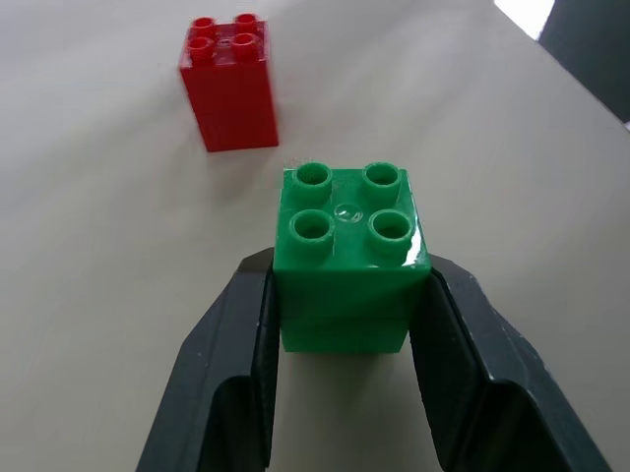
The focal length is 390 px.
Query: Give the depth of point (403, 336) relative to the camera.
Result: roughly 3.6 inches
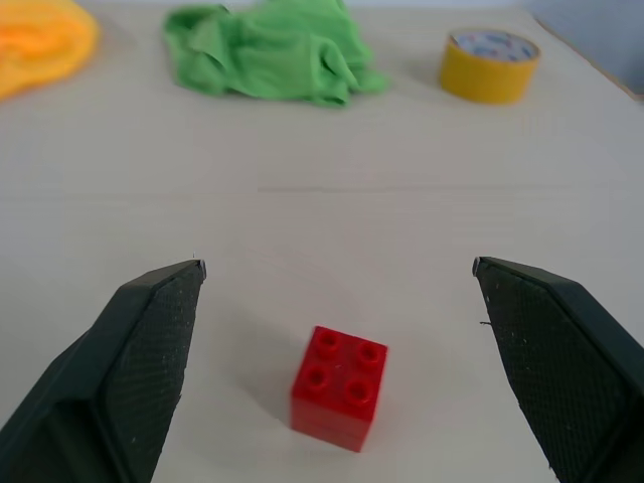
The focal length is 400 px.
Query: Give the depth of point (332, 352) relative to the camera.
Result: roughly 6.2 inches
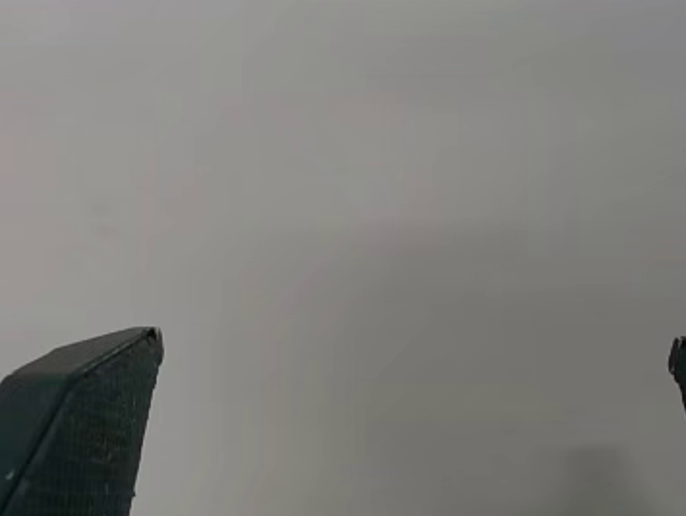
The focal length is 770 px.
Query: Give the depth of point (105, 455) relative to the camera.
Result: roughly 3.1 inches
